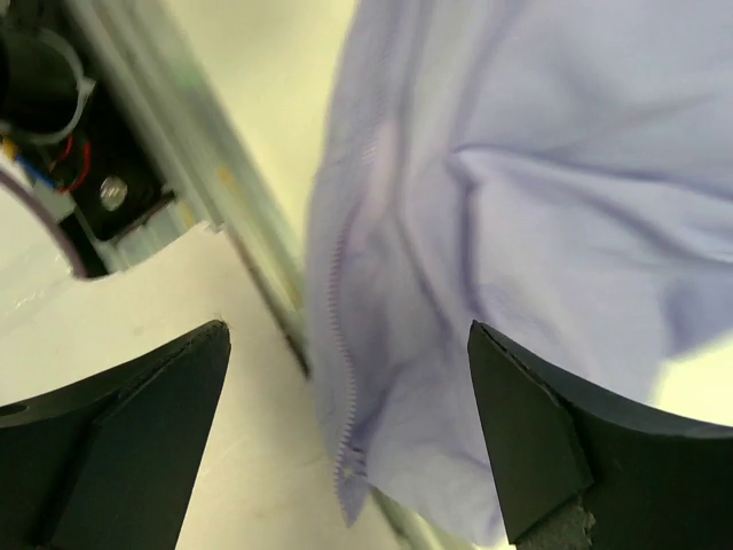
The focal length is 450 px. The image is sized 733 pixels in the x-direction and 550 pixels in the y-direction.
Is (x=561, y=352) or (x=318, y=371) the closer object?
(x=561, y=352)

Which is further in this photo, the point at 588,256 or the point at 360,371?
the point at 360,371

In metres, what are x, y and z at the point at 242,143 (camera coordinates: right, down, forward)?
(-0.079, -0.087, 0.283)

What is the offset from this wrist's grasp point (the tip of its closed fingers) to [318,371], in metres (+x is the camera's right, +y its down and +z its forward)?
(-0.025, 0.041, 0.140)

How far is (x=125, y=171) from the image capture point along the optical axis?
0.29 m

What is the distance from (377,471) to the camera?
0.29m

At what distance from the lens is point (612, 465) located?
6.4 cm

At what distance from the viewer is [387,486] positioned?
0.29m

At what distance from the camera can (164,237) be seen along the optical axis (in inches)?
11.93

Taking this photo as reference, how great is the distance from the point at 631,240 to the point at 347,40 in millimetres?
192

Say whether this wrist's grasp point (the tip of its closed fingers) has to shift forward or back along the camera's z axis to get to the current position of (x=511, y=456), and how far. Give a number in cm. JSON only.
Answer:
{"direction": "back", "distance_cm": 4.2}

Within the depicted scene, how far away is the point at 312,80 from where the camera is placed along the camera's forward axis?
26.5 centimetres

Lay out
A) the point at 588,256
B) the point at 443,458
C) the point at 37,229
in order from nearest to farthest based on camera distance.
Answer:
the point at 588,256 < the point at 443,458 < the point at 37,229

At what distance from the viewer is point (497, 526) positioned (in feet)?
0.91

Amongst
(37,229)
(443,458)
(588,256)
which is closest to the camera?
(588,256)

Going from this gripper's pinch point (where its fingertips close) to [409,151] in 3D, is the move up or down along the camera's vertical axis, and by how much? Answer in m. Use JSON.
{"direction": "up", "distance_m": 0.091}

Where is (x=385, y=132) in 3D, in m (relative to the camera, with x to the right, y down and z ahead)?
(0.011, -0.086, 0.258)

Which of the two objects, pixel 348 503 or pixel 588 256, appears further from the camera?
pixel 348 503

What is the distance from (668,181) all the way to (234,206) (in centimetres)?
24.9

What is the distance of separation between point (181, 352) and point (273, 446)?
213mm

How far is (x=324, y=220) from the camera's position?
27.5 cm

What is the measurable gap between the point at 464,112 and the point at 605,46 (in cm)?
7.5

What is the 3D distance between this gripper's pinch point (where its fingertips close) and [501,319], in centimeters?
13.6

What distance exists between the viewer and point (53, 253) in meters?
0.33

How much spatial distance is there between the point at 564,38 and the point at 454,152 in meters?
0.08

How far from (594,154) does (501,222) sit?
0.192 ft

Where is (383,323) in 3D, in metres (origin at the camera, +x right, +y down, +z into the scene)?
(0.010, 0.026, 0.275)
